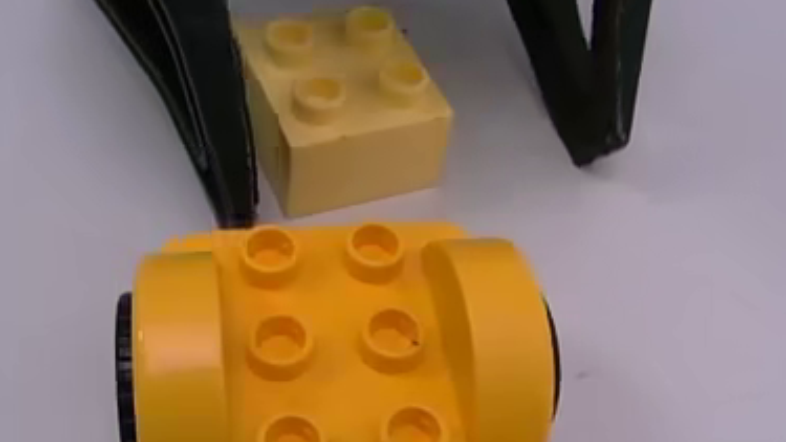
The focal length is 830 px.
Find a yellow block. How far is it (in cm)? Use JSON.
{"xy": [351, 120], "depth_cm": 14.8}
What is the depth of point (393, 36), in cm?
16.0
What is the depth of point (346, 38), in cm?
15.8
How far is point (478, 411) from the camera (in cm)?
10.9
